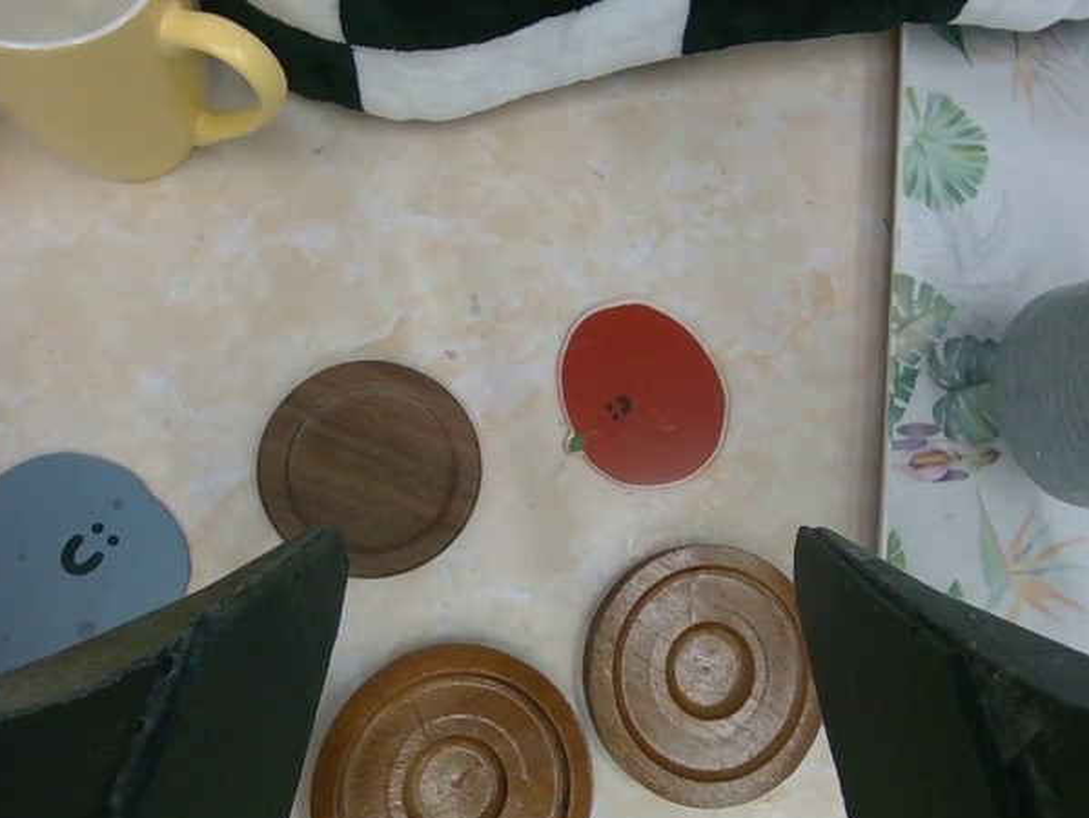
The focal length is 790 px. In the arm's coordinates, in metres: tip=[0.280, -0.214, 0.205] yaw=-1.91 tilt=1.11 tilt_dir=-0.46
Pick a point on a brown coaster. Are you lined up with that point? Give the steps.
Brown coaster: pixel (368, 447)
Where the gripper would land if it went straight down: (462, 581)
Gap right in the picture ≈ -0.041 m
Gap up in the picture ≈ 0.053 m
Picture right, in the arm's axes = (cos(yaw), sin(yaw)) = (cos(-1.91), sin(-1.91)) = (-0.333, -0.943)
Picture up, in the arm's axes = (-sin(yaw), cos(yaw)) = (0.943, -0.333)
Move = gap right * picture right + gap up * picture up = -0.041 * (-0.333, -0.943) + 0.053 * (0.943, -0.333) = (0.064, 0.021) m
New position = tip + move = (0.280, -0.214) + (0.064, 0.021) = (0.344, -0.193) m
Length of the move = sqrt(0.064^2 + 0.021^2) = 0.067 m
Lined up (within 0.02 m)? 0.067 >= 0.02, so no
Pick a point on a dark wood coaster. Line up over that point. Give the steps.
Dark wood coaster: pixel (700, 693)
Where the gripper would land if it went straight down: (462, 581)
Gap right in the picture ≈ 0.102 m
Gap up in the picture ≈ -0.047 m
Picture right, in the arm's axes = (cos(yaw), sin(yaw)) = (cos(-1.91), sin(-1.91)) = (-0.333, -0.943)
Picture up, in the arm's axes = (-sin(yaw), cos(yaw)) = (0.943, -0.333)
Move = gap right * picture right + gap up * picture up = 0.102 * (-0.333, -0.943) + (-0.047) * (0.943, -0.333) = (-0.078, -0.081) m
New position = tip + move = (0.280, -0.214) + (-0.078, -0.081) = (0.202, -0.295) m
Length of the move = sqrt((-0.078)^2 + (-0.081)^2) = 0.112 m
Lined up already (within 0.02 m)? 0.112 >= 0.02, so no
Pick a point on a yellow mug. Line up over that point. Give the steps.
Yellow mug: pixel (90, 64)
Where the gripper would land if it went straight down: (462, 581)
Gap right in the picture ≈ -0.131 m
Gap up in the picture ≈ 0.151 m
Picture right, in the arm's axes = (cos(yaw), sin(yaw)) = (cos(-1.91), sin(-1.91)) = (-0.333, -0.943)
Picture up, in the arm's axes = (-sin(yaw), cos(yaw)) = (0.943, -0.333)
Move = gap right * picture right + gap up * picture up = -0.131 * (-0.333, -0.943) + 0.151 * (0.943, -0.333) = (0.186, 0.073) m
New position = tip + move = (0.280, -0.214) + (0.186, 0.073) = (0.466, -0.141) m
Length of the move = sqrt(0.186^2 + 0.073^2) = 0.200 m
Lined up already (within 0.02 m)? 0.200 >= 0.02, so no
